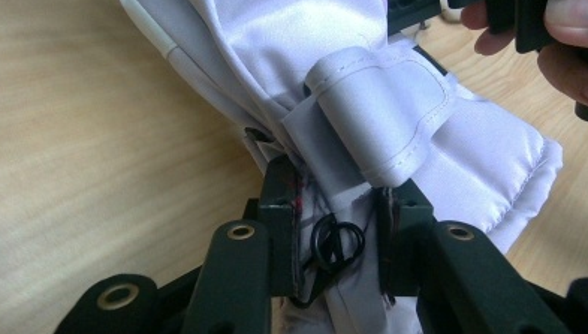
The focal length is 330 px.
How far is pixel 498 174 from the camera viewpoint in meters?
0.115

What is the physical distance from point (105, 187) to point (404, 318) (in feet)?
0.425

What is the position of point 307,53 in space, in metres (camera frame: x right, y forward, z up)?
(0.004, 0.092, 0.032)

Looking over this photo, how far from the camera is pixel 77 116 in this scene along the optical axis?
154mm

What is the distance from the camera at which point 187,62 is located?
0.342 ft

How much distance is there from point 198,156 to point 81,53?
0.083m

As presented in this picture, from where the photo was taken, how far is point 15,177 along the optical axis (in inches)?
5.23

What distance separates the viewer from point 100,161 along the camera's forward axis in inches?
5.81

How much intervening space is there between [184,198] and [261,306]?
11.0cm

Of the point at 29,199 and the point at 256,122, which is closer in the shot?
the point at 256,122

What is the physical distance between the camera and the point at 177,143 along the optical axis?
0.541 feet

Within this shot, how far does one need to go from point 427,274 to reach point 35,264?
0.135m

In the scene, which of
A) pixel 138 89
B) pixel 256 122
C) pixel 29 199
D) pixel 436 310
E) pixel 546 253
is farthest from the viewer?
pixel 546 253

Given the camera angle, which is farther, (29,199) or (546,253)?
(546,253)

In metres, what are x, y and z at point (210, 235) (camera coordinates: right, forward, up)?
(-0.038, 0.148, -0.031)

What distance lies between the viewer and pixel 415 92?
9.1 cm

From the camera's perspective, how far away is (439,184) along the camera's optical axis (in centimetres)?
10.8
